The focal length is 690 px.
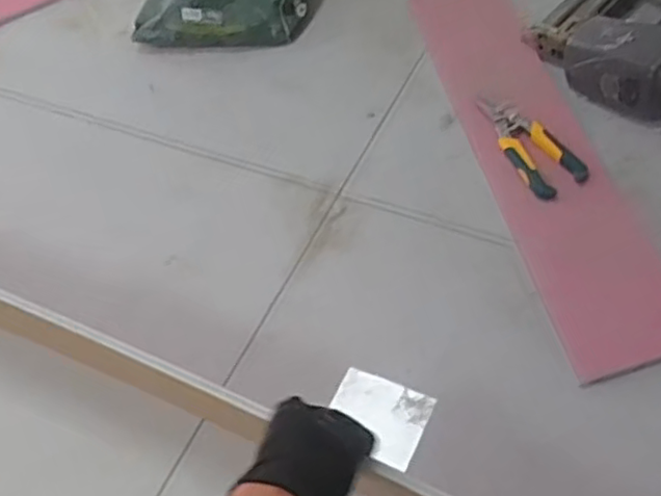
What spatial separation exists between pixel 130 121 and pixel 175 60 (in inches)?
4.61

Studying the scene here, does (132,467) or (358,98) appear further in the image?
(358,98)

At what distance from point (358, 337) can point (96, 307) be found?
32.5 centimetres

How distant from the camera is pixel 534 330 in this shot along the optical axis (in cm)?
75.4

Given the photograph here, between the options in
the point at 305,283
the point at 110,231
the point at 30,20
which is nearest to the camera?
the point at 305,283

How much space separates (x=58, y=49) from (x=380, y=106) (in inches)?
22.08

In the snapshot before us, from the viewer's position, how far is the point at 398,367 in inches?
30.55

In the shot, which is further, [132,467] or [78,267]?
[78,267]

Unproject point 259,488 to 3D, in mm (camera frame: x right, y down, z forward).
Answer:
(-48, 164, 470)

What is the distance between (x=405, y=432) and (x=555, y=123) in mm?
435

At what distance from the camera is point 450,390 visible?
0.74m

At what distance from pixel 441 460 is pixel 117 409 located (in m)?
0.38

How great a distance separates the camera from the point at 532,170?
0.85m

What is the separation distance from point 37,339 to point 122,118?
351 millimetres

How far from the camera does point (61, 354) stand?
35.13 inches

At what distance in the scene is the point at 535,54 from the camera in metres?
0.91

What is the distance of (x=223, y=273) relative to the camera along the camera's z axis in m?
0.88

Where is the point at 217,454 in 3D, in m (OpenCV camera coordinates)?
(-0.119, 0.221, 0.743)

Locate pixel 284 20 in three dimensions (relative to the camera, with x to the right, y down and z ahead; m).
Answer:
(-0.065, -0.336, 1.054)

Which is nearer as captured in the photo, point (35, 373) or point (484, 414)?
point (484, 414)

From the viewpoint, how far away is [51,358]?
89.8cm

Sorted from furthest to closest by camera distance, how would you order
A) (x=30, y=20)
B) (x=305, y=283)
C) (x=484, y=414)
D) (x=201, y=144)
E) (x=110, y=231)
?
(x=30, y=20) > (x=201, y=144) > (x=110, y=231) > (x=305, y=283) > (x=484, y=414)

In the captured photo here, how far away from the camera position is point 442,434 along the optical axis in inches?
28.96
